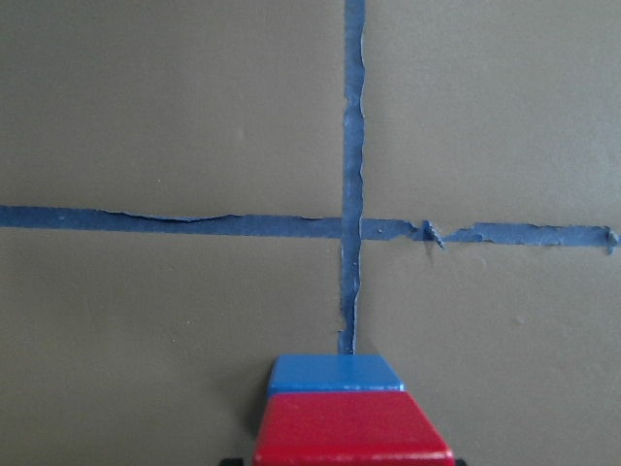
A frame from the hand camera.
measured depth of the red block:
0.128 meters
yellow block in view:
nope
